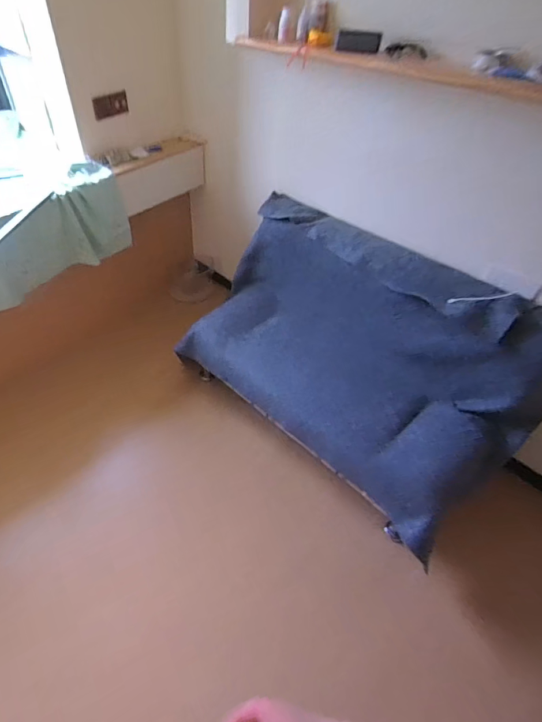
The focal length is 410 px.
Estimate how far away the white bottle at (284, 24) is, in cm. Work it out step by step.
Opposite edges: (286, 6), (281, 43)
True span ≈ 12.1 cm
Apparent span = √((286 - 281)² + (43 - 6)²) = 37 px
Depth = focal length · true span / apparent span = 410 · 12.1 / 37 = 134.1 cm
